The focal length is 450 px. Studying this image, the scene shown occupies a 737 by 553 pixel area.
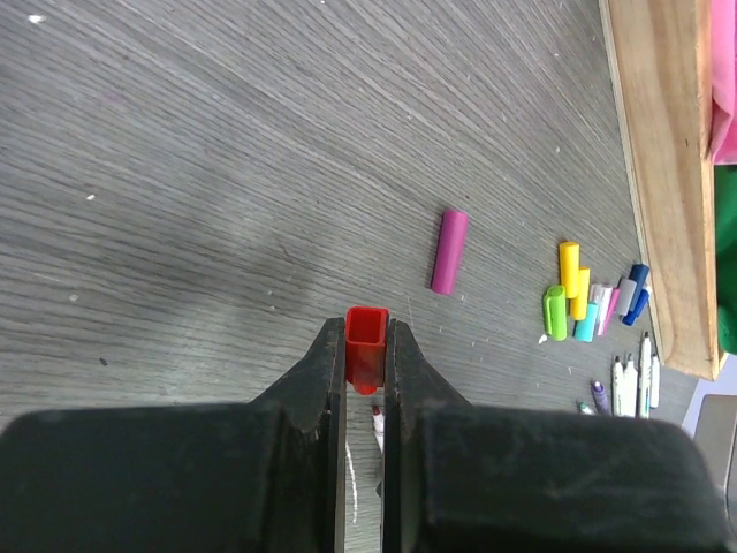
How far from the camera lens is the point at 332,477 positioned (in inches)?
3.38

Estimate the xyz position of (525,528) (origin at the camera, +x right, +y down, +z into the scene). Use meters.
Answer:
(0.010, 0.017, 0.030)

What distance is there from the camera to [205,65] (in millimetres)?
141

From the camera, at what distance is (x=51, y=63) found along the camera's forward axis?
0.384 feet

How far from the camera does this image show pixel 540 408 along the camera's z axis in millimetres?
347

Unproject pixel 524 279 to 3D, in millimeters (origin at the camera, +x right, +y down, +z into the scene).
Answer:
(99, 0, 288)

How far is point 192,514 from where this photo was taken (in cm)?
3.0

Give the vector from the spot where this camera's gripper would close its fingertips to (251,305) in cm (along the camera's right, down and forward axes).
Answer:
(-4.2, -0.7, 2.1)

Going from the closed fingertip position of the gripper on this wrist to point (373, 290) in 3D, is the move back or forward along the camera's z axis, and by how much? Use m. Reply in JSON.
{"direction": "forward", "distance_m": 0.059}

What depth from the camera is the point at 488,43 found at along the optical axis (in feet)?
0.715

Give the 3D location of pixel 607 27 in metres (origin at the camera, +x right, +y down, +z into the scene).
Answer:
(0.147, -0.155, 0.275)

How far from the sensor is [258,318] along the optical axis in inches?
6.84

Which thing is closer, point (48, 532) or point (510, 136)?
point (48, 532)

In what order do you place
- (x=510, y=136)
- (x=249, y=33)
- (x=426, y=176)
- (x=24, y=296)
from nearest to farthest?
(x=24, y=296) → (x=249, y=33) → (x=426, y=176) → (x=510, y=136)

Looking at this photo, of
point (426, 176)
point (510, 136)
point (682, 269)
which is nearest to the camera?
point (426, 176)

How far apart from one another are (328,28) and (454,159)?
0.088 m

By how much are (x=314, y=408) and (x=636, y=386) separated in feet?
1.568

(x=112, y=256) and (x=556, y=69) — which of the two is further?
(x=556, y=69)

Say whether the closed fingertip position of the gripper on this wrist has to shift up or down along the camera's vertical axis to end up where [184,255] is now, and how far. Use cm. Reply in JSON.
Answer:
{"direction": "up", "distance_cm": 2.5}

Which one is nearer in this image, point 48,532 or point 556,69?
point 48,532

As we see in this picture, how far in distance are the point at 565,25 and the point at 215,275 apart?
0.238 meters

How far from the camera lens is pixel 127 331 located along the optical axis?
14.4 cm

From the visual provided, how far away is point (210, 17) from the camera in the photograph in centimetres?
13.8

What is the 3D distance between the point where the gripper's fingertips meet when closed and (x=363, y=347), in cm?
2.5

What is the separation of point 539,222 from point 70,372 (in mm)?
256

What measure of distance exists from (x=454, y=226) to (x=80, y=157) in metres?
0.154

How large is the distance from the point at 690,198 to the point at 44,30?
0.384 meters
